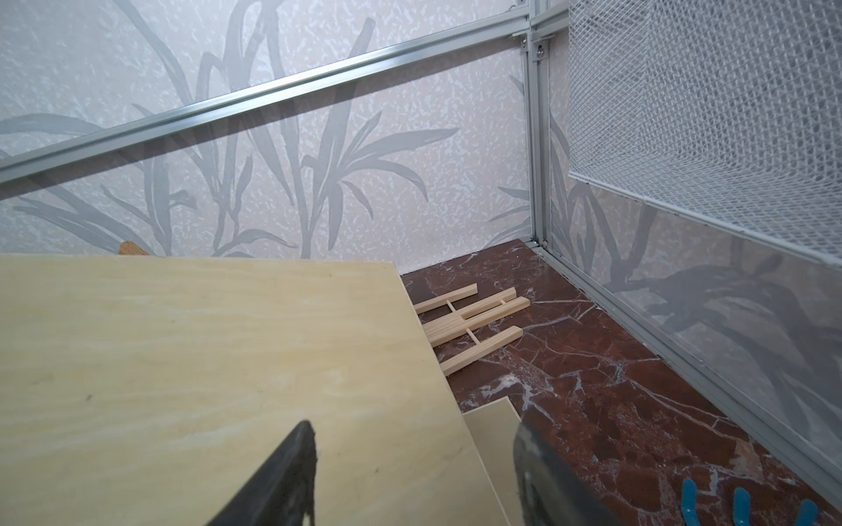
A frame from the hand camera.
<question>find the forward offset of the pale slatted easel at (466,318) from the fingertips along the gripper's axis
Answer in cm. Digits only.</question>
<answer>34.2</answer>
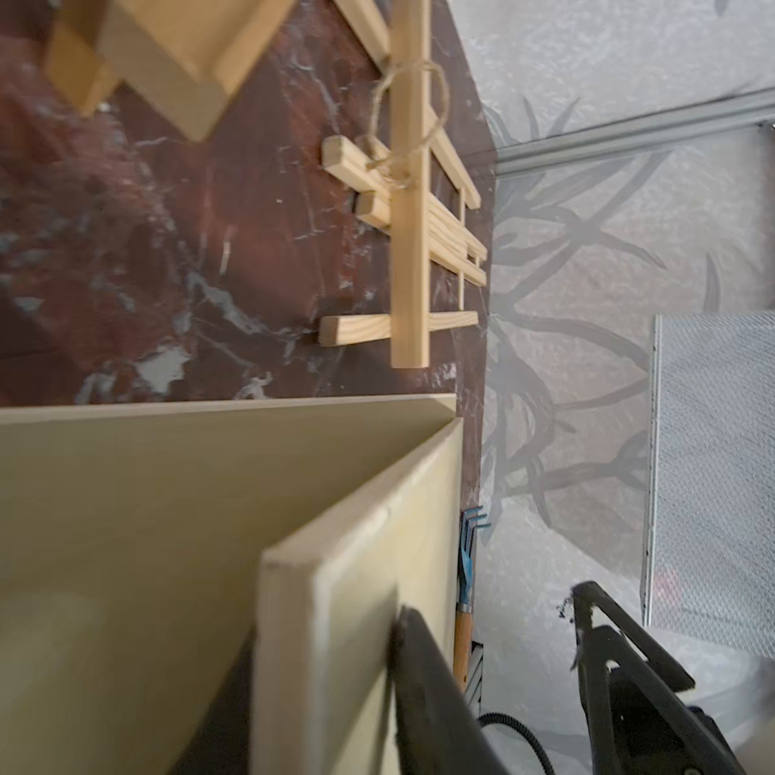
<question>find the forward offset of the bare wooden easel at (425,232) from the fingertips along the gripper's axis
Answer in cm. Digits only.</question>
<answer>23.1</answer>
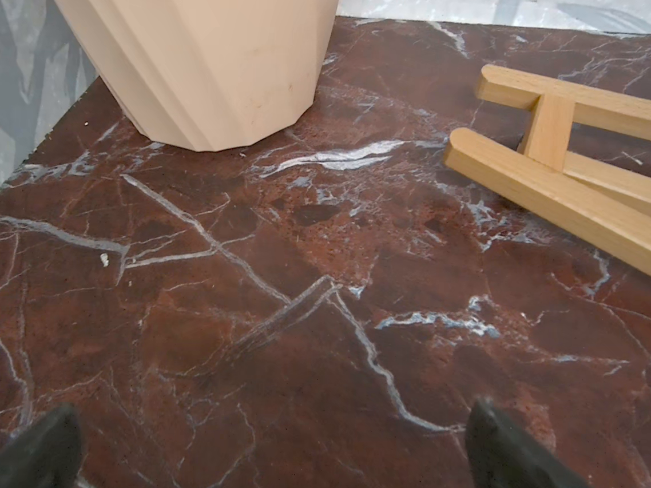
<question>find the forward offset of the small wooden easel at (642,218) from the fingertips along the gripper's axis
Answer in cm. Digits only.</question>
<answer>9.3</answer>
